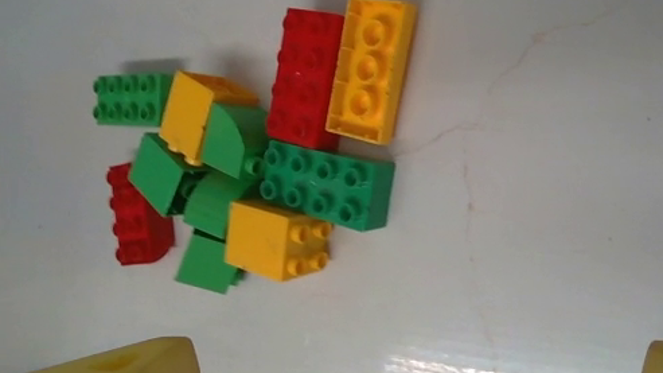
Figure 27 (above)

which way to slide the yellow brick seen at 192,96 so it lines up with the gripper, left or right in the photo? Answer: right
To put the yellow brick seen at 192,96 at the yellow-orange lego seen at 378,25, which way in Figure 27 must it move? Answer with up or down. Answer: up
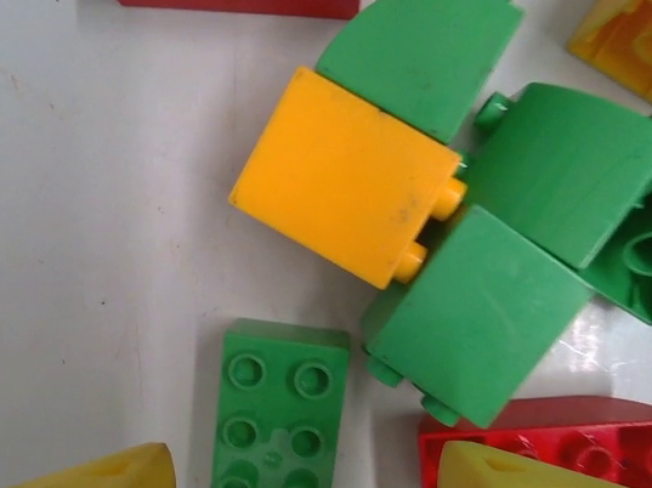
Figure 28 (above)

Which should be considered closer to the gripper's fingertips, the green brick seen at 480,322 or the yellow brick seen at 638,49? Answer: green brick
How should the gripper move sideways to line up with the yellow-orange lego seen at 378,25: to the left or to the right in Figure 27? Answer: left
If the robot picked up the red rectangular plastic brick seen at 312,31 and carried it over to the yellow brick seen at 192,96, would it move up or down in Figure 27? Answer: down
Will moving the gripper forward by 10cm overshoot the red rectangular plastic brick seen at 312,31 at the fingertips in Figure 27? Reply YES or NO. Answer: NO
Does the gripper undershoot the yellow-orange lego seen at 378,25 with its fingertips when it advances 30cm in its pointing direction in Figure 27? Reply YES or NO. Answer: NO
